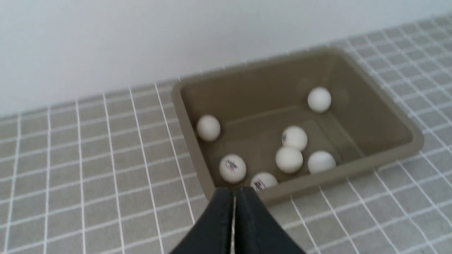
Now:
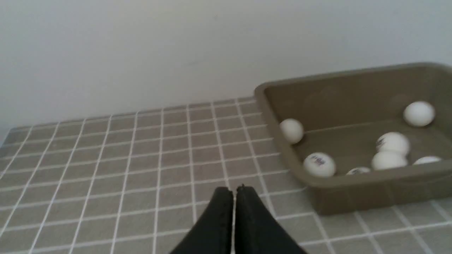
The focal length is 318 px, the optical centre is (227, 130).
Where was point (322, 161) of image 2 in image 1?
[235, 165]
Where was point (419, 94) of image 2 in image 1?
[320, 78]
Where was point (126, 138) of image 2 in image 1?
[41, 143]
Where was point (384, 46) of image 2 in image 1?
[294, 27]
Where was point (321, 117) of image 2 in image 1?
[236, 110]
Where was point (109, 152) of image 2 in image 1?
[25, 164]
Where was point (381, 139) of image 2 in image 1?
[285, 134]
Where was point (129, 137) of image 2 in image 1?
[44, 142]
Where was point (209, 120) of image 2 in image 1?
[129, 114]
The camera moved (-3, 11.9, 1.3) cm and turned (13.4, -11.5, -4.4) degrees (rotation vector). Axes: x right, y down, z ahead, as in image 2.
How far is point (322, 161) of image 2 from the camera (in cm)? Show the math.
In image 1: (235, 165)
Lens distortion: small
With the camera's turn undone = (235, 165) rotated by (-13.4, 11.5, 4.4) degrees = (297, 249)
Disparity in y = 249 - 161 = 88 px
Pixels from centre = 249 - 130 = 119 px
Depth = (focal length * move down - pixels from centre * move ahead) / disparity = (318 * 11.9 - 119 * 1.3) / 88 = (3784.2 - 154.7) / 88 = 3629.5 / 88 = 41.2 cm
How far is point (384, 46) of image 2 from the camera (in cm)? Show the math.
In image 1: (294, 27)
Lens distortion: small
With the camera's turn undone = (294, 27) rotated by (-13.4, 11.5, 4.4) degrees = (365, 109)
Disparity in y = 109 - 46 = 63 px
Pixels from centre = 109 - 130 = -21 px
Depth = (focal length * move down - pixels from centre * move ahead) / disparity = (318 * 11.9 - (-21) * 1.3) / 63 = (3784.2 - (-27.3)) / 63 = 3811.5 / 63 = 60.5 cm
